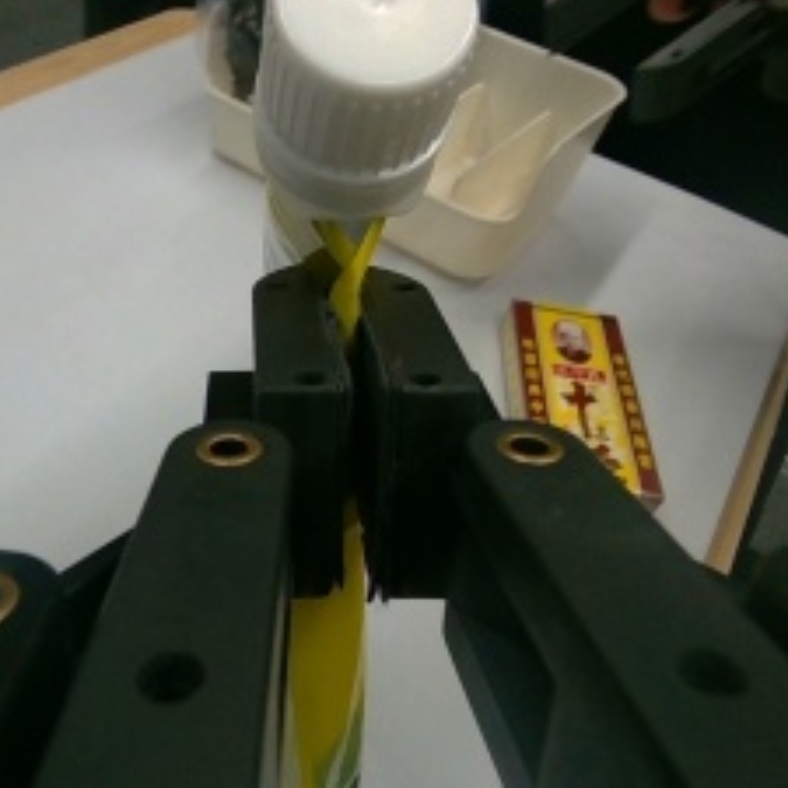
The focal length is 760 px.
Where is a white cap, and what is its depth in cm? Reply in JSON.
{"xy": [372, 15], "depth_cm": 8.5}
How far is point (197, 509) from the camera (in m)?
0.068
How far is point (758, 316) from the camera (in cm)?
46.9
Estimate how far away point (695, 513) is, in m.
0.355
